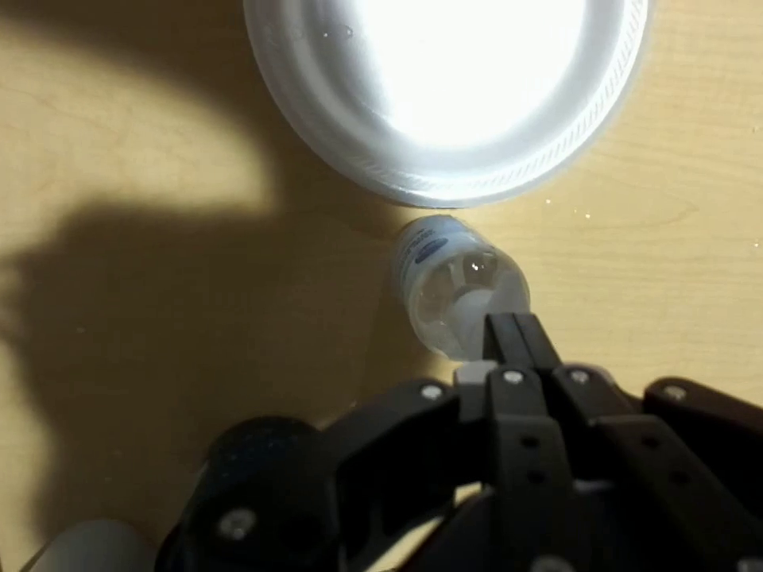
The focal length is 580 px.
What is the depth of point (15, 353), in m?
0.346
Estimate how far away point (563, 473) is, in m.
0.090
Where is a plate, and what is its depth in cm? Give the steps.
Position in the image: (304, 103)
Edges: (277, 104), (618, 104)
Size in pixels = 618 - 277 = 341 px
Real size: about 19.6 cm
Depth = focal length * real size / size in pixels = 580 * 19.6 / 341 = 33.3 cm
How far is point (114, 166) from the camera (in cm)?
32.3
